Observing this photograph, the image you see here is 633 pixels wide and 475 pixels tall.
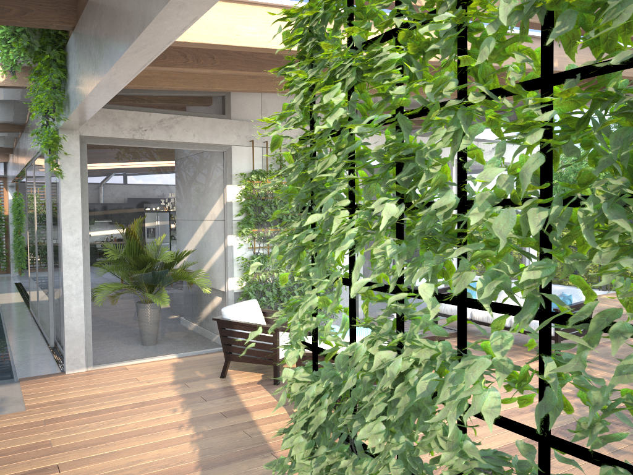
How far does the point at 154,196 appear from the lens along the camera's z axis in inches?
260

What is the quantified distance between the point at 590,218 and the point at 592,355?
6.69m

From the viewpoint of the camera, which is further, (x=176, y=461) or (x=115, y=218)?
(x=115, y=218)

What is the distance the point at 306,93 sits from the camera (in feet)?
5.35

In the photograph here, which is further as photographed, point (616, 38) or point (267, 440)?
point (267, 440)

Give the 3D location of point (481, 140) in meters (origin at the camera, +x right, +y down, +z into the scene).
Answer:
(2.86, -1.67, 9.48)

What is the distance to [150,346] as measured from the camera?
663cm

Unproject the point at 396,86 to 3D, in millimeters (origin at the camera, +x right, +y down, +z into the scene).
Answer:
(188, -353, 1286)

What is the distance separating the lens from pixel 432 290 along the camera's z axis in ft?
3.39

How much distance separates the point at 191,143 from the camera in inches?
267

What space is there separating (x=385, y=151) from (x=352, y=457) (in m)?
0.80

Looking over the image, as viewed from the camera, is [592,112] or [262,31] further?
[262,31]

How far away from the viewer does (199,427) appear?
453 cm

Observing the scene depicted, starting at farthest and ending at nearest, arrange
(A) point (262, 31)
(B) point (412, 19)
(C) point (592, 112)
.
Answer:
(A) point (262, 31) > (B) point (412, 19) > (C) point (592, 112)

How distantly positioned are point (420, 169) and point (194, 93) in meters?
6.04

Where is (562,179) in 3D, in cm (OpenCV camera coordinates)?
(719, -171, 1604)

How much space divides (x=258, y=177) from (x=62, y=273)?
2535mm

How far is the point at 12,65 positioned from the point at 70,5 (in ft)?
5.35

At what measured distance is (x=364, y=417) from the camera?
1.30 meters

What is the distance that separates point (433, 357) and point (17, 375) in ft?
20.5

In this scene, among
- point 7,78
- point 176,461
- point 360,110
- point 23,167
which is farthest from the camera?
point 23,167

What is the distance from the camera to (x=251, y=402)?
5098 mm

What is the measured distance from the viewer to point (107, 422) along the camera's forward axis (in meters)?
4.64
